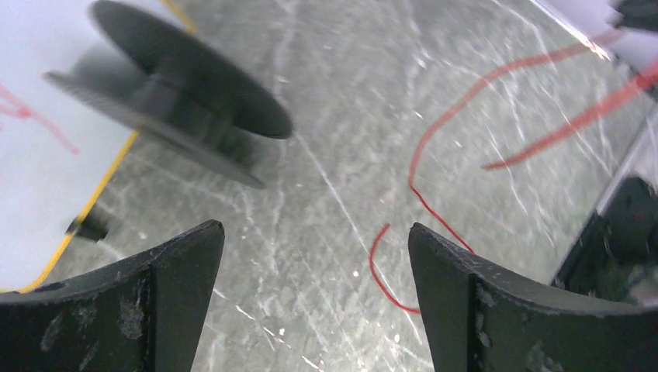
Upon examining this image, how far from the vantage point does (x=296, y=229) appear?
1.371 feet

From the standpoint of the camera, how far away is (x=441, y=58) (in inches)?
18.59

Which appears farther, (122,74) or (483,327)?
(122,74)

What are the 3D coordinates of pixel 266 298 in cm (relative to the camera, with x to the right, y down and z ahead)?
(-7.4, 13.4, 40.3)

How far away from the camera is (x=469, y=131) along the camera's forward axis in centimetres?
46.3

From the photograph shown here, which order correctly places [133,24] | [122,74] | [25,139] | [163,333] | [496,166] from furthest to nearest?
[496,166] → [122,74] → [25,139] → [133,24] → [163,333]

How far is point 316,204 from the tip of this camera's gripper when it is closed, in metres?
0.275

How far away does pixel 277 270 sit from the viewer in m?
0.409

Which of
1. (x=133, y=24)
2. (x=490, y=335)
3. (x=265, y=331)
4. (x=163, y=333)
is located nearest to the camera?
(x=490, y=335)

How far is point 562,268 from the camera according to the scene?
1.485ft

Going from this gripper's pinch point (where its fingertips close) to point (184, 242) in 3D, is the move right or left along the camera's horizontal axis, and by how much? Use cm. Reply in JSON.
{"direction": "left", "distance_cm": 4.2}

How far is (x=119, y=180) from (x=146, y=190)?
0.034 m

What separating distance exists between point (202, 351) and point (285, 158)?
25.0 centimetres

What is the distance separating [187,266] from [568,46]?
615mm

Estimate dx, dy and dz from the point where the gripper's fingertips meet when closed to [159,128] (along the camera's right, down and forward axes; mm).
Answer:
(-125, -64, 111)

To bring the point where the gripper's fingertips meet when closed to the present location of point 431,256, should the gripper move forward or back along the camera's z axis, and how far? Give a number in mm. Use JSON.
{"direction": "back", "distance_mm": 36}

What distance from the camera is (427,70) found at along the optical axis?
1.532 ft

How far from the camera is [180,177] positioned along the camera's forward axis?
1.341 ft

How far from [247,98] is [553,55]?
473 mm

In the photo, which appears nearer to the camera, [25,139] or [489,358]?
[489,358]

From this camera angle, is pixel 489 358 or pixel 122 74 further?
pixel 122 74

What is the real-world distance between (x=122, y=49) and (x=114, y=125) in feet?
0.274

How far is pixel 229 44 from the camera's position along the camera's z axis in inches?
17.21

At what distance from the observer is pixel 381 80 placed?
0.456 metres

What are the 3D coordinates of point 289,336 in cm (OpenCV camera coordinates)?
(-4.7, 17.9, 40.1)

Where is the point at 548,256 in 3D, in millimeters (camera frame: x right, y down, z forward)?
(302, 94, 454)

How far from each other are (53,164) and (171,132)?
162mm
